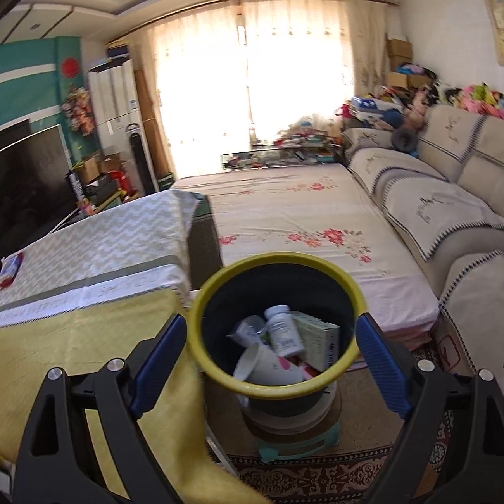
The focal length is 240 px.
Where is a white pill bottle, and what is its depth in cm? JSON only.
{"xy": [282, 330], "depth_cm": 36.4}
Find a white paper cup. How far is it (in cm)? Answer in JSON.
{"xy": [268, 366], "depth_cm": 29.9}
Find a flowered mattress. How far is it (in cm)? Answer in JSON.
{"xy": [304, 216], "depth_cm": 145.2}
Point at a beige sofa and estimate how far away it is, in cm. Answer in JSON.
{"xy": [466, 202], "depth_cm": 84.6}
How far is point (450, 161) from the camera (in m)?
1.228
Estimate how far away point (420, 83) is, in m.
1.482
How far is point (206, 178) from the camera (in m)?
2.371
